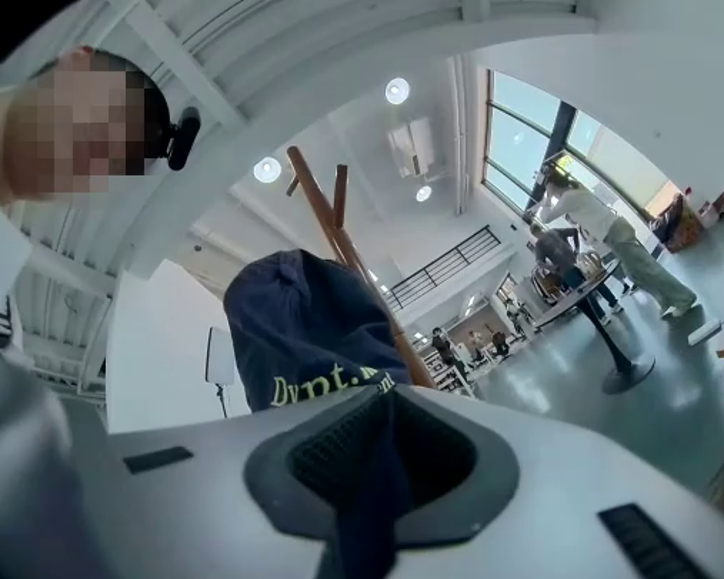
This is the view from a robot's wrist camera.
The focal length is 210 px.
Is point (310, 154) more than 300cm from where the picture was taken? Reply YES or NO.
YES

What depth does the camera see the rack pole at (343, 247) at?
34cm

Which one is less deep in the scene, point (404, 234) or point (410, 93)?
Point (410, 93)

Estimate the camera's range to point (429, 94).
363cm

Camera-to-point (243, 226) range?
544cm

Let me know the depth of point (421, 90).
352cm

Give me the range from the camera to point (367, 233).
667cm

